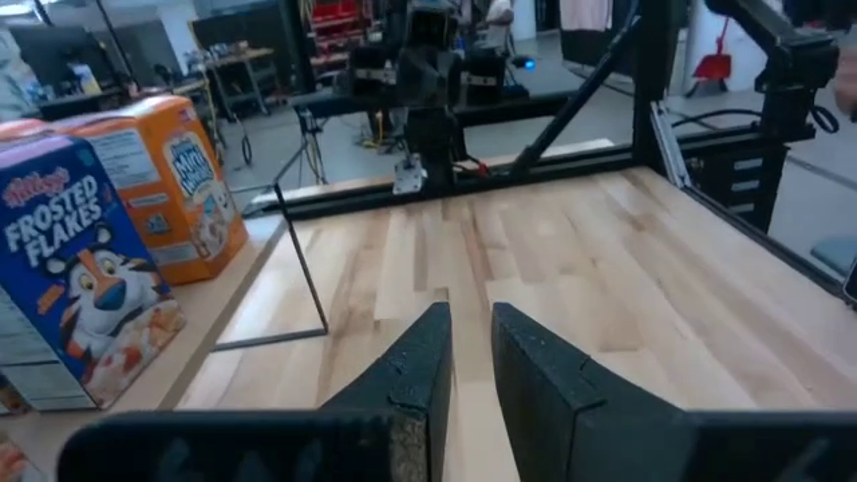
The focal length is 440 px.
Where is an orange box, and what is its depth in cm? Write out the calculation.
Position in the image: (147, 138)
Endpoints: (118, 110), (228, 259)
Apparent size = √((228 - 118)² + (259 - 110)²) = 185 px
Real size ≈ 12.4 cm
Depth = focal length · real size / apparent size = 440 · 12.4 / 185 = 29.5 cm
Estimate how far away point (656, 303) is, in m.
0.439
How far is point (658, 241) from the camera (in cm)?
53.8
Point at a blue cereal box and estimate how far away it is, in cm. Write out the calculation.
Position in the image: (90, 315)
Endpoints: (92, 149), (92, 407)
Apparent size = 407 - 149 = 258 px
Real size ≈ 13.0 cm
Depth = focal length · real size / apparent size = 440 · 13.0 / 258 = 22.2 cm
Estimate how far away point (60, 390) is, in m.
0.209
